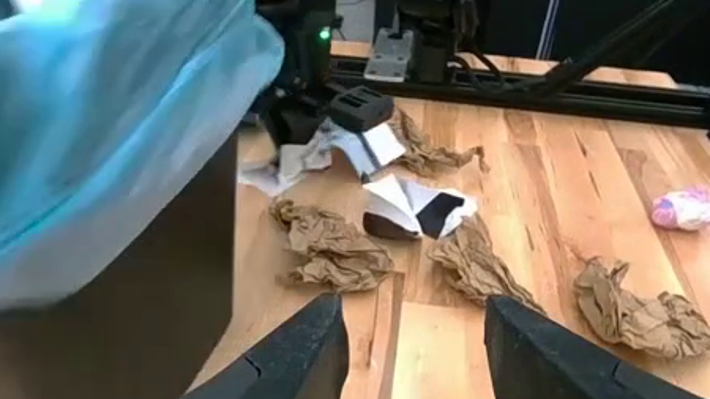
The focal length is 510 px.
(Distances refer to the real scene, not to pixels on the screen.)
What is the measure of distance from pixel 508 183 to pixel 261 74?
347mm

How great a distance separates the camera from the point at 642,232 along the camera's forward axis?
1.487 feet

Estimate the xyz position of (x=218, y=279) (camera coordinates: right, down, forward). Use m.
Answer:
(-0.077, 0.046, 0.291)

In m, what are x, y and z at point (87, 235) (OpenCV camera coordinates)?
(-0.075, 0.010, 0.146)

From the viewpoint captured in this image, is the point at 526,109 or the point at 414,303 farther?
the point at 526,109

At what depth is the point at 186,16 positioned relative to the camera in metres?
0.177

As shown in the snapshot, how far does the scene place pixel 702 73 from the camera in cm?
75.4

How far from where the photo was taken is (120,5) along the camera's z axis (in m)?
0.152

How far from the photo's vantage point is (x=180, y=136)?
17.8cm

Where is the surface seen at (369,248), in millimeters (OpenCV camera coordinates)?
(12, 39, 400)

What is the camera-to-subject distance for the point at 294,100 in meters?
0.459

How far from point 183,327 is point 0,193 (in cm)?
15.1

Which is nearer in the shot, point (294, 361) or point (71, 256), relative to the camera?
point (294, 361)

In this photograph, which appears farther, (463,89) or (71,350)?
(463,89)

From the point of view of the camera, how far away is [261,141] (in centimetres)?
56.2

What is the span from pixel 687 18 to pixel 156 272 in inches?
25.40

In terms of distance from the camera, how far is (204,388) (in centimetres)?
6.6

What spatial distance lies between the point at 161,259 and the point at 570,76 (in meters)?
0.580

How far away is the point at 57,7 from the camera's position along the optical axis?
14.0cm

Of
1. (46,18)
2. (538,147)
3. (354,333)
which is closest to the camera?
(46,18)

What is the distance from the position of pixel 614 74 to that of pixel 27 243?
80.8 cm

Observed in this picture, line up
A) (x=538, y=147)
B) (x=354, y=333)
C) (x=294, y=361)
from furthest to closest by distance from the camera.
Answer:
1. (x=538, y=147)
2. (x=354, y=333)
3. (x=294, y=361)

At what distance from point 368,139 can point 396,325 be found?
218mm
